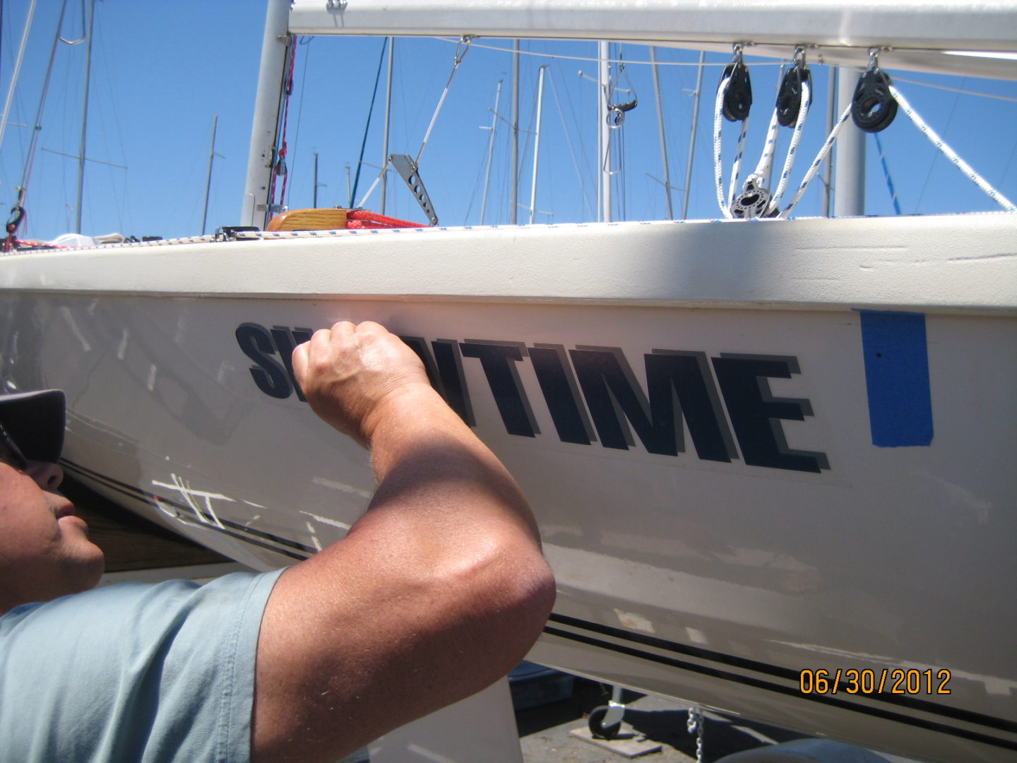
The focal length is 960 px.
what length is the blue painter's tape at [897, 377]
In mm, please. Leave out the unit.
100
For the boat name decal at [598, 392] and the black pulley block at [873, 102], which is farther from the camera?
black pulley block
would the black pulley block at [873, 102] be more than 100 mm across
No.
